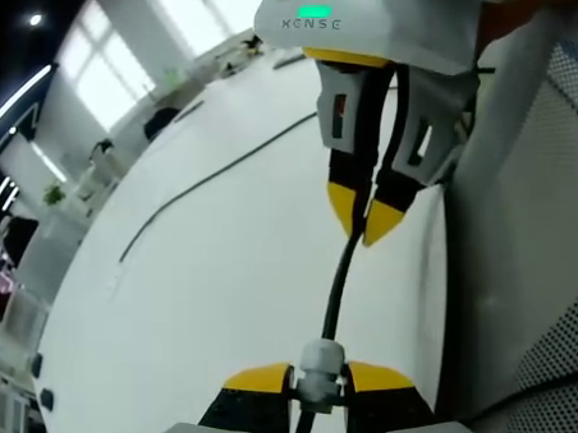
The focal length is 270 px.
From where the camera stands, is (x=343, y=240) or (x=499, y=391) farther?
(x=343, y=240)

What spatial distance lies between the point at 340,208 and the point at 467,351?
0.150 meters

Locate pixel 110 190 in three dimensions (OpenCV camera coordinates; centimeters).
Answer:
(-178.8, -29.7, 227.6)

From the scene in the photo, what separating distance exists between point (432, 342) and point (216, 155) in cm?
57.1

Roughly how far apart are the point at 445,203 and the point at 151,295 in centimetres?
44.0

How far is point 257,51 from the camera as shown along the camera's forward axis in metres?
1.358

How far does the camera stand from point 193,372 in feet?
0.853

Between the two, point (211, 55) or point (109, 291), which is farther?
point (211, 55)

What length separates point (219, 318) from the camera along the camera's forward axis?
0.965ft

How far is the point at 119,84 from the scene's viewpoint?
8.551 feet

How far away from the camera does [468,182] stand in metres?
0.230

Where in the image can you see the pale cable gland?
[312,363]

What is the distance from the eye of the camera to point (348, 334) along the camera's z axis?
0.703ft

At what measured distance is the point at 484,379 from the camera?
5.21 inches

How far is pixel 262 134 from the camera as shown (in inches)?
22.02

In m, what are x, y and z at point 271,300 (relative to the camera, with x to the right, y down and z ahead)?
(-0.019, 0.089, 0.276)

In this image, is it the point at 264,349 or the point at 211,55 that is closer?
the point at 264,349

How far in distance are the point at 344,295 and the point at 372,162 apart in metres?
0.137
